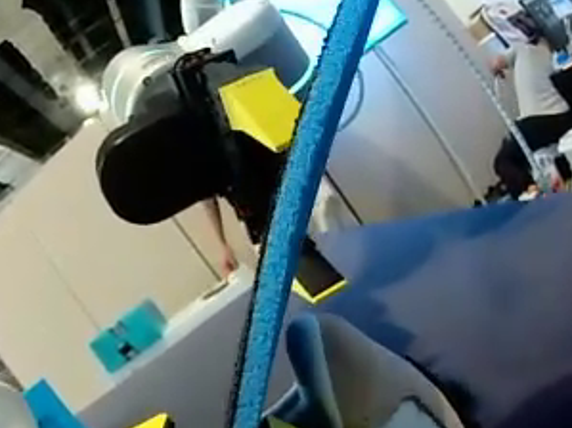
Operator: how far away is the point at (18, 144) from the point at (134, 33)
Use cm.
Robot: 273.8cm
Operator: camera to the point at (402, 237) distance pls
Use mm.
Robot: 548mm
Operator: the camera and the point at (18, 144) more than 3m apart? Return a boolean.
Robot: true
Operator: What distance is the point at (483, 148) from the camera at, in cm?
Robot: 238.6cm
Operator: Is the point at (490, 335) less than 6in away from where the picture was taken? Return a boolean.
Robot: false
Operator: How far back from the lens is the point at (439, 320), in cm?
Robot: 29.9cm
